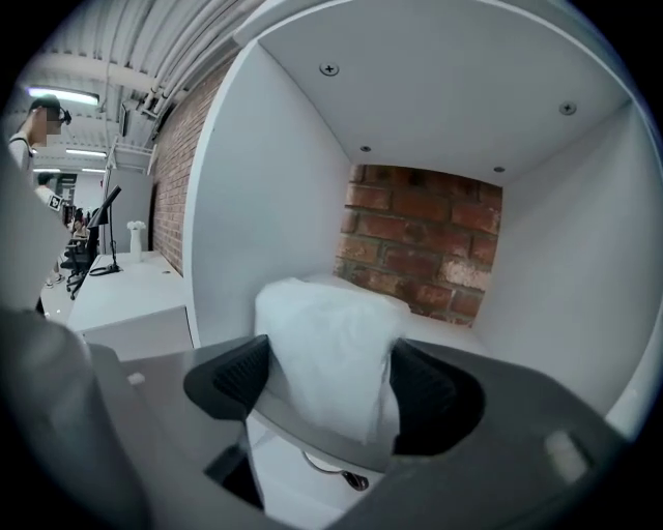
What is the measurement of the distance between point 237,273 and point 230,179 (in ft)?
0.206

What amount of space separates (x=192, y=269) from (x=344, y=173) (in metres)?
0.235

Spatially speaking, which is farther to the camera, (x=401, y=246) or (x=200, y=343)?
(x=401, y=246)

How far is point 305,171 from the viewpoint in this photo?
0.463 ft

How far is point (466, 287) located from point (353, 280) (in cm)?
24.6

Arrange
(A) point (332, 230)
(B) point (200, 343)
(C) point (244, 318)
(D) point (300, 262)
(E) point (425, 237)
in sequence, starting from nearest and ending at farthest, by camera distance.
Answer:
1. (B) point (200, 343)
2. (C) point (244, 318)
3. (D) point (300, 262)
4. (A) point (332, 230)
5. (E) point (425, 237)

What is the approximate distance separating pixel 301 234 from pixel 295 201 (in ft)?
0.119

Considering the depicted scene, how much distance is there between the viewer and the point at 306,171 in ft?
0.468

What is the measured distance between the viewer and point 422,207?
0.921 ft

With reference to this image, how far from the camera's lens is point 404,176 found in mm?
285

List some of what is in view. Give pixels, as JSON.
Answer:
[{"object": "pack", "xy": [332, 353]}]

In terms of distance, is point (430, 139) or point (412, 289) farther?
point (412, 289)

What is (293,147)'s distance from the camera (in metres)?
0.118

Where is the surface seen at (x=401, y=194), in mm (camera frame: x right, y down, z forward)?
(150, -143, 293)

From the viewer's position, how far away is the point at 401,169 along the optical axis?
28.4cm

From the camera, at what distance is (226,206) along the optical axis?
0.271ft

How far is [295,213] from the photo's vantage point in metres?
0.146

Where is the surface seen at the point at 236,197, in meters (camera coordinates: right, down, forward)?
(-0.059, -0.042, 0.087)
